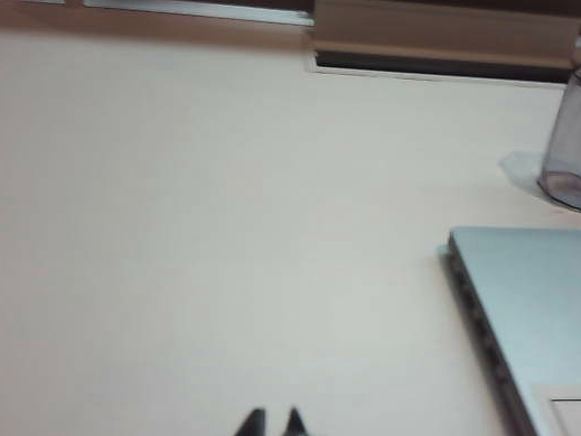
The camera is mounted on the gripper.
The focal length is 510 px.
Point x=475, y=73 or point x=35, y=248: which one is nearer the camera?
The nearer one is point x=35, y=248.
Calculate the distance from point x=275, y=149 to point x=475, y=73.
That's roughly 33.8 cm.
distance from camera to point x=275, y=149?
Point x=275, y=149 sits about 46.7 cm away.
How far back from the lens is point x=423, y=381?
Maybe 28.3 cm.
